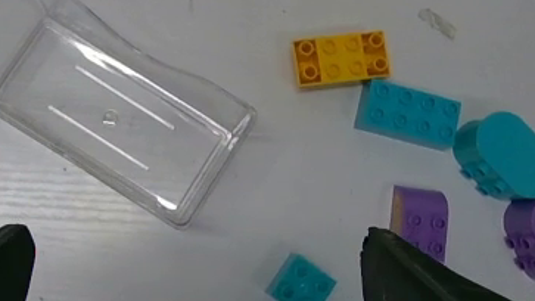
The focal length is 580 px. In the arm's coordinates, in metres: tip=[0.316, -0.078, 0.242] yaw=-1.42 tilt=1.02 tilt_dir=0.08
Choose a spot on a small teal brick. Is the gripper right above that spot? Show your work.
Small teal brick: at (403, 112)
Going straight down, the gripper lands at: (162, 248)
Error right in the picture ~ 0.154 m
Error up in the picture ~ 0.088 m
Picture right, in the arm's axes = (cos(yaw), sin(yaw)) = (cos(-1.42), sin(-1.42)) = (0.150, -0.989)
Picture up, in the arm's axes = (-sin(yaw), cos(yaw)) = (0.989, 0.150)
Move = error right * picture right + error up * picture up = 0.154 * (0.150, -0.989) + 0.088 * (0.989, 0.150) = (0.110, -0.139) m
Goal = tip + move = (0.316, -0.078) + (0.110, -0.139) = (0.426, -0.217) m
Length of the move = sqrt(0.110**2 + (-0.139)**2) = 0.177 m
Lined up (within 0.02 m)? 0.177 >= 0.02, so no
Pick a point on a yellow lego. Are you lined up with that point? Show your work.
Yellow lego: at (350, 56)
Going straight down, the gripper lands at: (162, 248)
Error right in the picture ~ 0.120 m
Error up in the picture ~ 0.125 m
Picture right, in the arm's axes = (cos(yaw), sin(yaw)) = (cos(-1.42), sin(-1.42)) = (0.150, -0.989)
Picture up, in the arm's axes = (-sin(yaw), cos(yaw)) = (0.989, 0.150)
Move = error right * picture right + error up * picture up = 0.120 * (0.150, -0.989) + 0.125 * (0.989, 0.150) = (0.142, -0.100) m
Goal = tip + move = (0.316, -0.078) + (0.142, -0.100) = (0.458, -0.178) m
Length of the move = sqrt(0.142**2 + (-0.100)**2) = 0.174 m
Lined up (within 0.02 m)? 0.174 >= 0.02, so no
